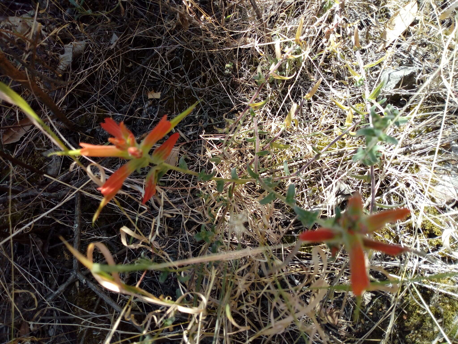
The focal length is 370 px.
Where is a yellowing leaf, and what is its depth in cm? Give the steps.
Location: (299, 31)
Opposite edges: (297, 42), (302, 16)
Size in the image = √((302 - 297)² + (42 - 16)²) = 26 px
Real size ≈ 3.0 cm
Distance = focal length · real size / size in the image = 370 · 3.0 / 26 = 42.7 cm
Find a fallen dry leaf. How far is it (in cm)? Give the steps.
Location: (70, 54)
Opposite edges: (58, 69), (81, 41)
Size in the image = √((81 - 58)² + (69 - 41)²) = 36 px
Real size ≈ 5.0 cm
Distance = focal length · real size / size in the image = 370 · 5.0 / 36 = 51.4 cm
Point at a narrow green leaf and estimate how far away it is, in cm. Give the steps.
Location: (183, 115)
Opposite edges: (166, 133), (199, 99)
Size in the image = √((199 - 166)² + (133 - 99)²) = 47 px
Real size ≈ 3.6 cm
Distance = focal length · real size / size in the image = 370 · 3.6 / 47 = 28.3 cm
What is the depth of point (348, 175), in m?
0.429
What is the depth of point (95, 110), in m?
0.483
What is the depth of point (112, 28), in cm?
49.9
